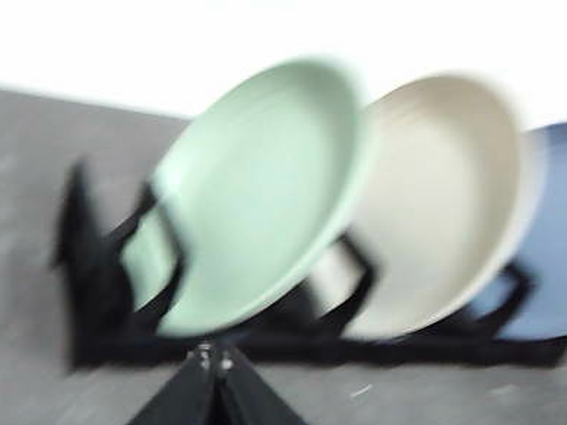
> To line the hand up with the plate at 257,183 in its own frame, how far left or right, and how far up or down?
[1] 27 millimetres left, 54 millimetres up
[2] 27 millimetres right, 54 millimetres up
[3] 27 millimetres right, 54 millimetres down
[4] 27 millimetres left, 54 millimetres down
[3] 27 millimetres right, 54 millimetres down
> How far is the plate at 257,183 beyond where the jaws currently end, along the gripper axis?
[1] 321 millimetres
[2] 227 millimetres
[1] 321 millimetres
